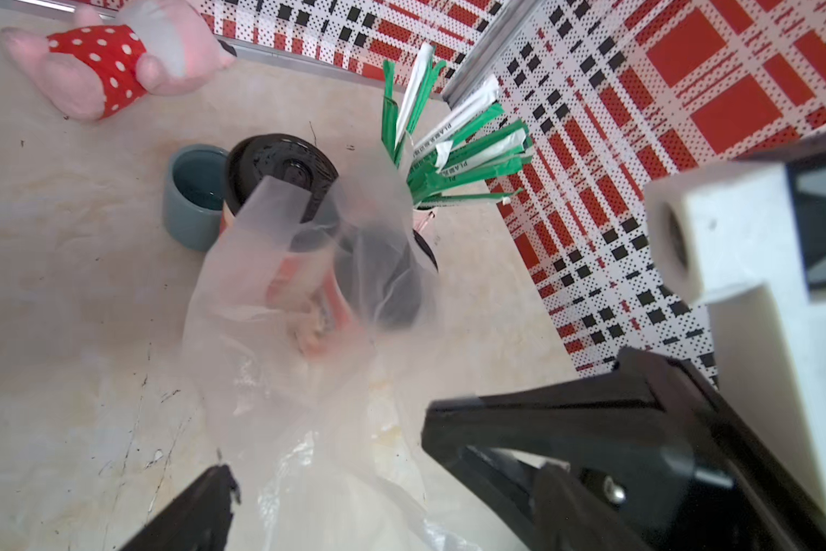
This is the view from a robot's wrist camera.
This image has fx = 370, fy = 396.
Q: Is the gripper going to be short of the short grey-blue cup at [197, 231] even after moving 0.1 meters in the direction it points? Answer in JSON.
A: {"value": true}
Q: am i left of the pink plush
Answer in JSON.
A: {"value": false}
Q: In which lateral direction, left or right, does the short grey-blue cup sit relative to the gripper? Answer in JSON.
A: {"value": "left"}
Q: How far in the gripper's pointing direction does the pink plush lie beyond the fingertips? Report lengths in meters. A rough figure will do. Answer in JSON.
A: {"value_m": 0.32}
